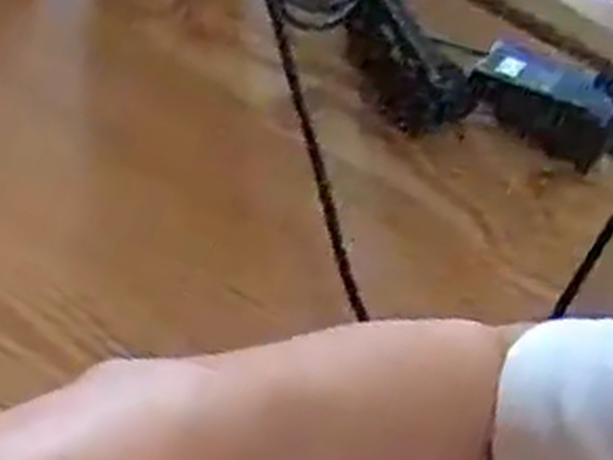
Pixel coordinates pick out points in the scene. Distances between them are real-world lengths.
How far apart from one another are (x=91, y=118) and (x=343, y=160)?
12.8cm

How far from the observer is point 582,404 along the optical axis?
0.385 meters

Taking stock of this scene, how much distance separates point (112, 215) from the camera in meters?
0.563

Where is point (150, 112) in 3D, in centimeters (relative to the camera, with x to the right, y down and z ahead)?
(-7.8, -5.9, 58.3)

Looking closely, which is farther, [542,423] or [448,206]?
[448,206]

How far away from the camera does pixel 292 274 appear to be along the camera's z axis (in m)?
0.556

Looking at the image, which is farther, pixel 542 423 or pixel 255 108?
pixel 255 108

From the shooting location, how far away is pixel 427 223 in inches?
23.17

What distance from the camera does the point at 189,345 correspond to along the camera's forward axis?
1.784ft

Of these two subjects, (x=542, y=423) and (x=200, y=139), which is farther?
(x=200, y=139)

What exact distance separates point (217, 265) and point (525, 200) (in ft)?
0.505

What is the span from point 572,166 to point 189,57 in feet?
0.647

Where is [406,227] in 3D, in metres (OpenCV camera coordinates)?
(0.049, -0.001, 0.590)

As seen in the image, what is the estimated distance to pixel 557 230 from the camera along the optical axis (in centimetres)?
57.7

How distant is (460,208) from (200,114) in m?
0.137

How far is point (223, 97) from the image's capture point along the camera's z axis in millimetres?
590

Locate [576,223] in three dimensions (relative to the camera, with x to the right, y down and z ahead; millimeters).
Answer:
(129, -3, 576)

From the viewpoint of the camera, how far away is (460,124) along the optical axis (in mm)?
587

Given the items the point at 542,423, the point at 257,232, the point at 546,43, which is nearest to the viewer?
the point at 542,423

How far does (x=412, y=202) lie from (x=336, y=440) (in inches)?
8.61

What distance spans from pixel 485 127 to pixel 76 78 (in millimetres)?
205

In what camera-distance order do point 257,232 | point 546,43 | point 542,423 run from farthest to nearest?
point 546,43, point 257,232, point 542,423

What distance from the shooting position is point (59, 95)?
1.896 feet
